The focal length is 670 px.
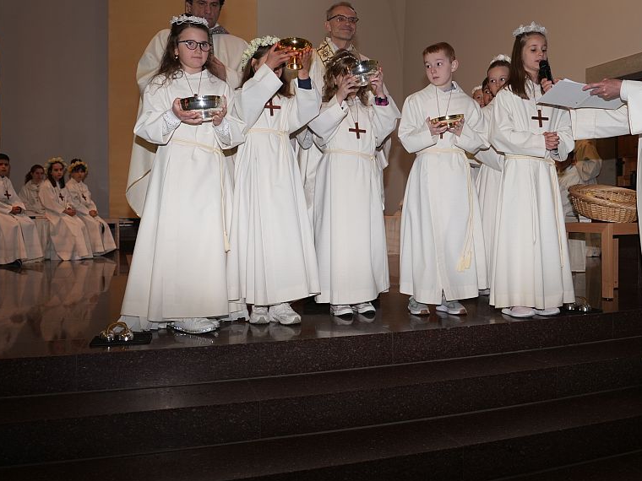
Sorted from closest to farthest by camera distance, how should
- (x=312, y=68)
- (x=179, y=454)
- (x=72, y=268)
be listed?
(x=179, y=454) → (x=312, y=68) → (x=72, y=268)

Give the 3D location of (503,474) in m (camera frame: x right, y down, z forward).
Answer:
(0.88, 1.13, 3.19)

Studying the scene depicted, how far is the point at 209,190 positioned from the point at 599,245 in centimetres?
662

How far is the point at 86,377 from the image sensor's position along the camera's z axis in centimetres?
355

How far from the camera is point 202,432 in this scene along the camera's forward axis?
3.25 meters

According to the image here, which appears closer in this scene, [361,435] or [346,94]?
[361,435]

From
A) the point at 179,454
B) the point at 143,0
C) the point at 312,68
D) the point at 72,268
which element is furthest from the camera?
the point at 143,0

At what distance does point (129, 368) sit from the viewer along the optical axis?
3.59 m

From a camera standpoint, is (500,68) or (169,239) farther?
(500,68)

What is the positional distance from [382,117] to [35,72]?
11.5 m

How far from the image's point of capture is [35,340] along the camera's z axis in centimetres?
403

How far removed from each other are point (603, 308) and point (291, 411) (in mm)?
2636

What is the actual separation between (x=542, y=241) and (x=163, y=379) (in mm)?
2623

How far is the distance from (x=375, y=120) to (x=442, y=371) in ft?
6.37

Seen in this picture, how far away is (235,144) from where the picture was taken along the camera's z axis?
4.19 metres

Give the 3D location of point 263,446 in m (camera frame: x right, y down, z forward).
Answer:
(-0.26, 0.97, 3.21)

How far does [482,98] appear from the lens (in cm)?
656

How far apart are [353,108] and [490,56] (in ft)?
25.1

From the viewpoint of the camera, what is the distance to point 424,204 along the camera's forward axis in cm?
474

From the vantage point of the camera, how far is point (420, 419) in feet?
11.6

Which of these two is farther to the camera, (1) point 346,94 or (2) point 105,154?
(2) point 105,154

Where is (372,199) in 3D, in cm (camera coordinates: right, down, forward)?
(37, -29, 473)

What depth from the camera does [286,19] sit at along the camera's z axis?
14.3 metres
